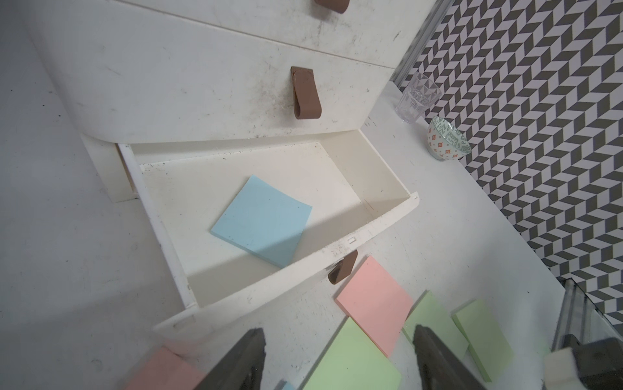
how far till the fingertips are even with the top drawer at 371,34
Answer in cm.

16.4

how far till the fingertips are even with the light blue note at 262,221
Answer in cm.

14.2

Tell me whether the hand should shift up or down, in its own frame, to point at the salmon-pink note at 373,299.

down

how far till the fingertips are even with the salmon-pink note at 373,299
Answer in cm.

11.9

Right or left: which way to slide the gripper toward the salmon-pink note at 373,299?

right

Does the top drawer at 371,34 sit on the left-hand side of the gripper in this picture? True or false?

False.

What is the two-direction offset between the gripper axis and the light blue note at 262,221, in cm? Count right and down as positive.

[-7.3, 3.0]

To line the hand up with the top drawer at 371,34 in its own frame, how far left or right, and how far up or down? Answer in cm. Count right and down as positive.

[3.4, -12.8]

